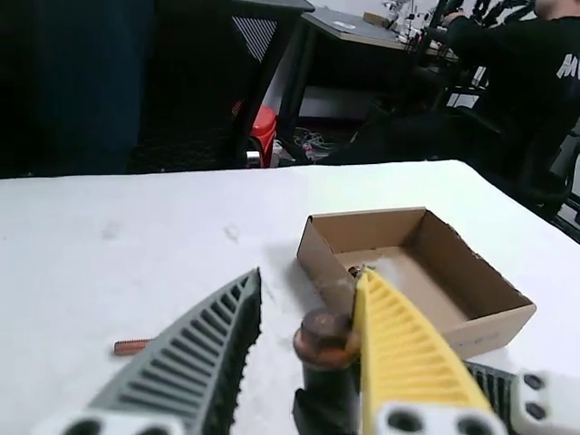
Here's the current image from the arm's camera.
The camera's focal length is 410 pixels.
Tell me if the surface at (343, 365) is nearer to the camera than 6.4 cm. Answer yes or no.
no
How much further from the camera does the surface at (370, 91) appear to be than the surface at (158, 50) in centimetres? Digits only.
164.9
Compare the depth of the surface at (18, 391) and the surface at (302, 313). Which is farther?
surface at (302, 313)
